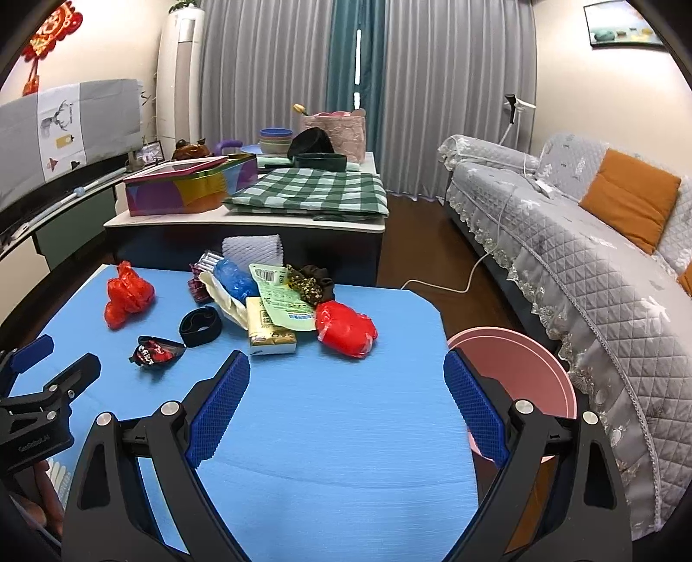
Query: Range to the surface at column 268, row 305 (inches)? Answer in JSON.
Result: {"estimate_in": 11.7}
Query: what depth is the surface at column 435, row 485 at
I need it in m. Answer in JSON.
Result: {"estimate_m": 0.174}
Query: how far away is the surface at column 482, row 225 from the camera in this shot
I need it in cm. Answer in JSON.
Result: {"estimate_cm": 106.2}
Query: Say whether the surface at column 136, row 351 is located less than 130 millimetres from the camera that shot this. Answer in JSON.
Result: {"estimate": false}
